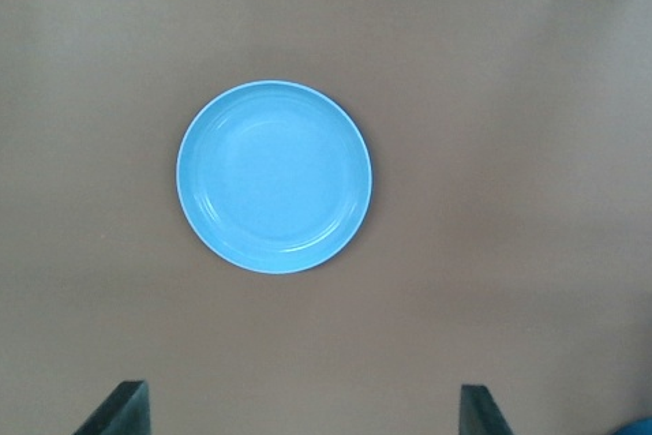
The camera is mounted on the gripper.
Question: Does the blue plate at column 276, row 176 measure less than 10 cm from side to side?
Answer: No.

Question: Find the distance between the blue plate at column 276, row 176 and the camera.
Answer: 55.6 cm.

